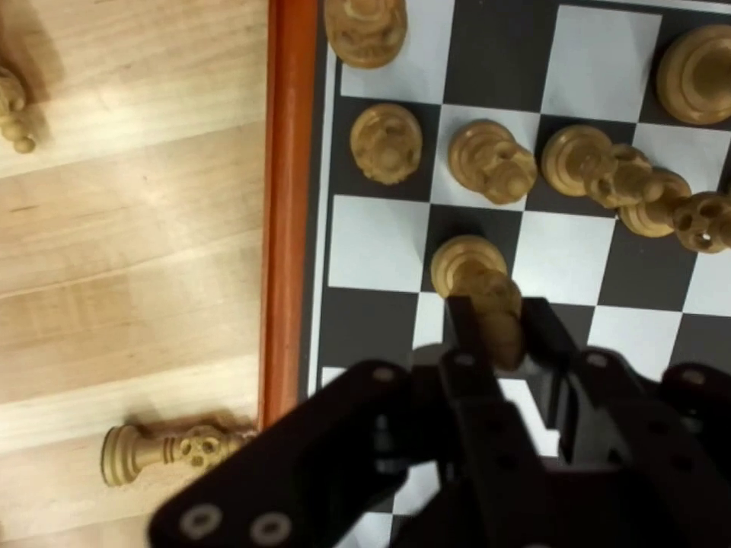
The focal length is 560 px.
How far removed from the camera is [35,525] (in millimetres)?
316

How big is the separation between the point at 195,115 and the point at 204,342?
0.351 feet

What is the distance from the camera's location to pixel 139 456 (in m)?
0.277

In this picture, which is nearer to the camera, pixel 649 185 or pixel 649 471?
pixel 649 471

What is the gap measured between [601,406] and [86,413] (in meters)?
0.268

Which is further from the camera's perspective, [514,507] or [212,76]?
[212,76]

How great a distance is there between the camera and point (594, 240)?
234mm

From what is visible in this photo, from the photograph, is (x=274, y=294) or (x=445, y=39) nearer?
(x=445, y=39)

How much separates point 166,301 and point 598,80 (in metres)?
0.213

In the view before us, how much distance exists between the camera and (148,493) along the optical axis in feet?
1.007

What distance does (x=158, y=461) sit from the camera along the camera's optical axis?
28.0cm

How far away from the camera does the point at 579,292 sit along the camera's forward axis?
24.1cm

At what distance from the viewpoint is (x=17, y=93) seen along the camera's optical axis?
231mm

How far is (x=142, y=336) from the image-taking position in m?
0.277

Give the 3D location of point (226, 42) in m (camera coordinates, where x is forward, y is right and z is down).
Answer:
(0.234, -0.057, -0.095)

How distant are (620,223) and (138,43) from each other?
0.214 meters

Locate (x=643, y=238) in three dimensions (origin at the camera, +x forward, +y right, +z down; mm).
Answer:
(232, 119, -15)

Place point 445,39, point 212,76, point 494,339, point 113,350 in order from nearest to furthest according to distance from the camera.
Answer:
point 494,339
point 445,39
point 212,76
point 113,350

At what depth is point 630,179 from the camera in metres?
0.170

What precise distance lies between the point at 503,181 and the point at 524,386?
4.79 inches

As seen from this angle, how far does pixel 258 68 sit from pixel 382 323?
0.120m

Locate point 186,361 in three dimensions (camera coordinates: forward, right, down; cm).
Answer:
(28.1, -8.8, 4.3)

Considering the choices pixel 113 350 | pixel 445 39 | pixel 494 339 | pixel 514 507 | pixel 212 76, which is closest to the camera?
pixel 514 507
